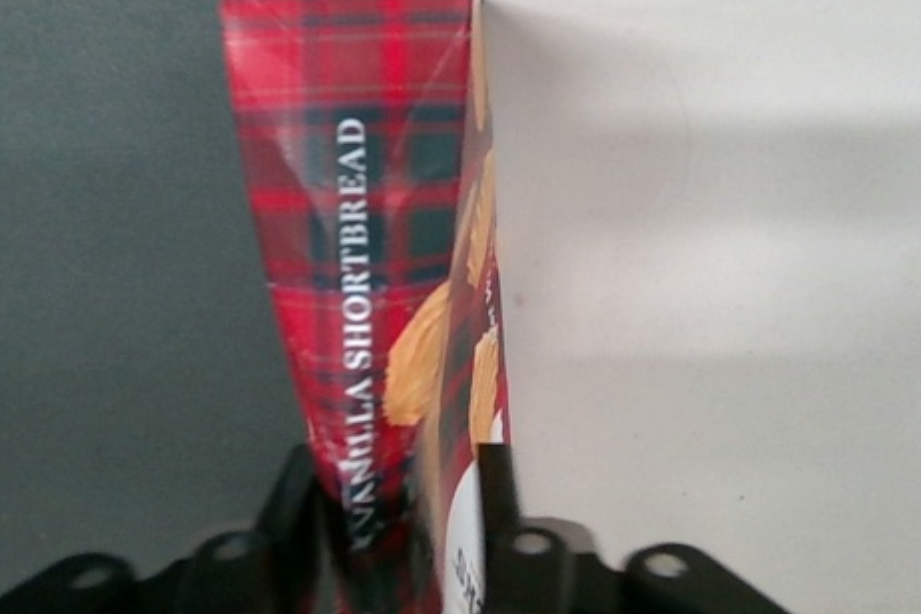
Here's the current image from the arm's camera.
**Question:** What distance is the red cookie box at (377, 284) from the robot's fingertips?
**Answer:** 0.062m

